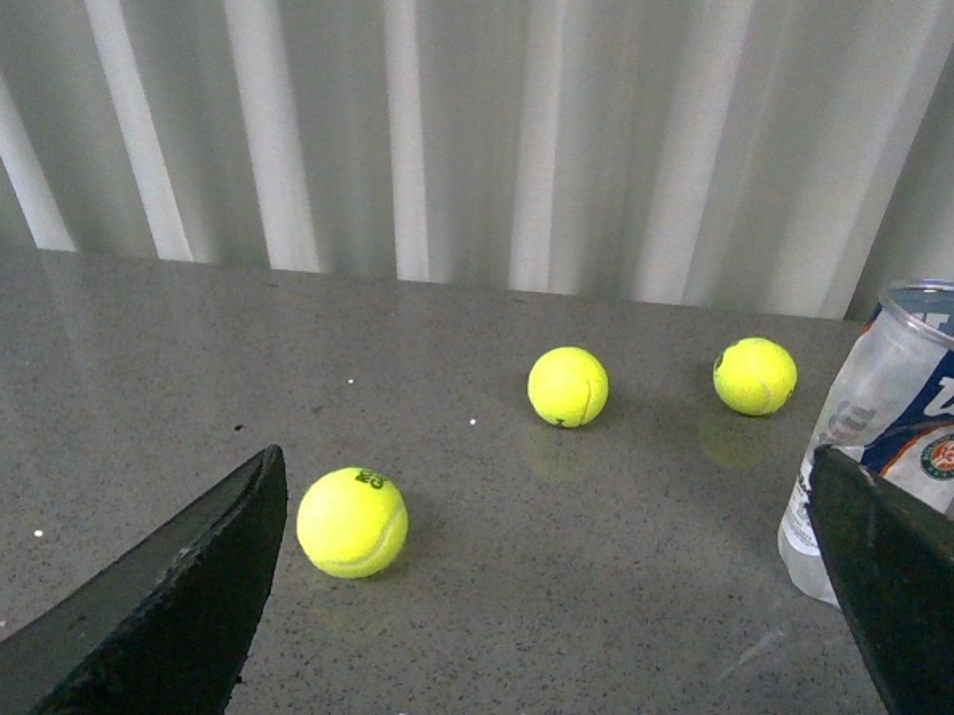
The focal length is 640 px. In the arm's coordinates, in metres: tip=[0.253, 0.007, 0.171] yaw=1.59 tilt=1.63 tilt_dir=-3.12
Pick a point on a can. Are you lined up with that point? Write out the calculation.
Can: at (901, 428)
Spot straight below the gripper: below the picture
Offset right in the picture ≈ 0.216 m
Offset up in the picture ≈ 0.197 m
Picture right, in the arm's axes = (cos(yaw), sin(yaw)) = (cos(1.59), sin(1.59)) = (-0.019, 1.000)
Picture up, in the arm's axes = (-sin(yaw), cos(yaw)) = (-1.000, -0.019)
Move = offset right × picture right + offset up × picture up = 0.216 × (-0.019, 1.000) + 0.197 × (-1.000, -0.019) = (-0.201, 0.212) m
Target = tip + move = (0.253, 0.007) + (-0.201, 0.212) = (0.052, 0.219) m
Distance to move = √((-0.201)² + 0.212²) = 0.292 m
Lined up (within 0.02 m)? 0.292 ≥ 0.02, so no
